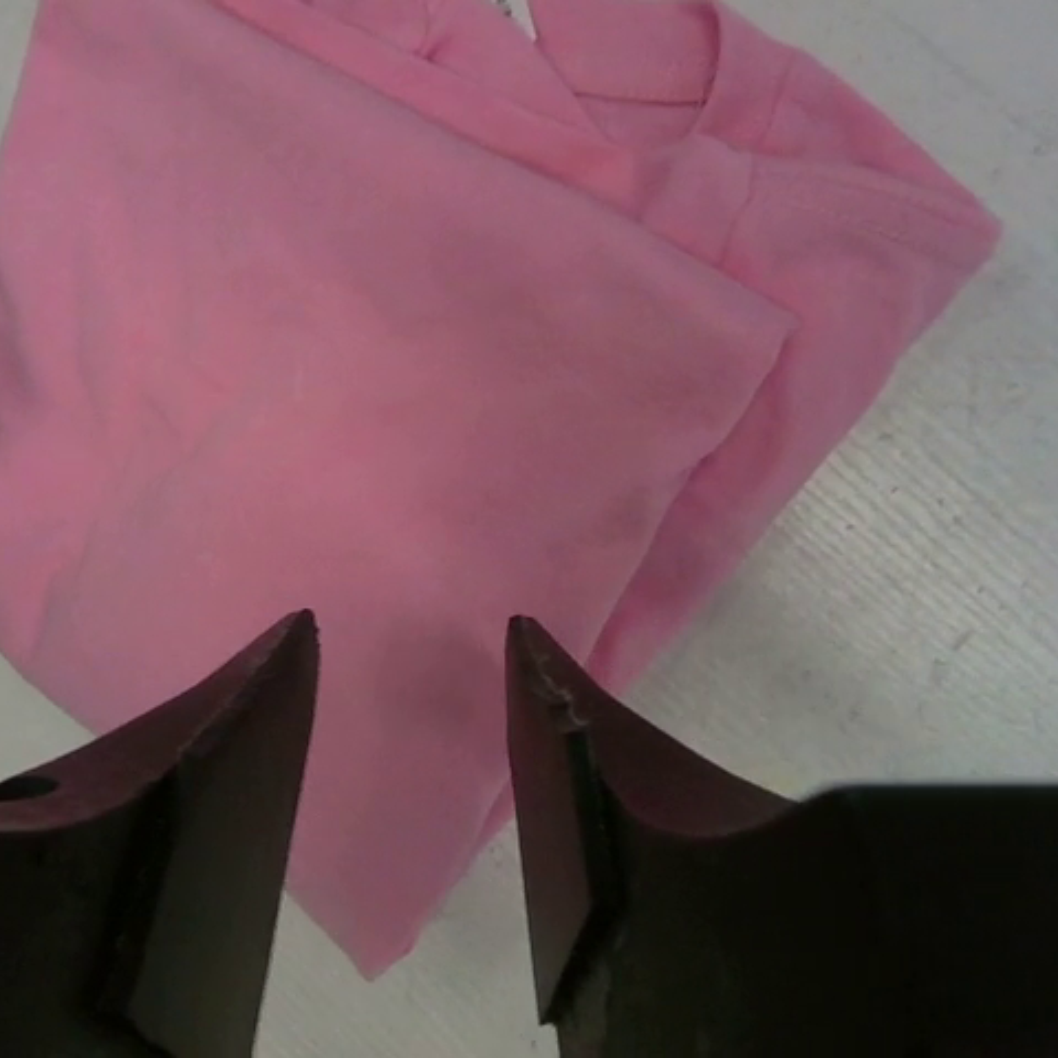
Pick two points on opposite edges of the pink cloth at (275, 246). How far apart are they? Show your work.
Actual span: about 23.4 cm
Opposite edges: (34, 40), (696, 606)
Span in the image = sqrt((696 - 34)^2 + (606 - 40)^2) = 871 px
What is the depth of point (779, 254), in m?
0.18
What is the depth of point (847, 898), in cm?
3.4
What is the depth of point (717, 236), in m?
0.19
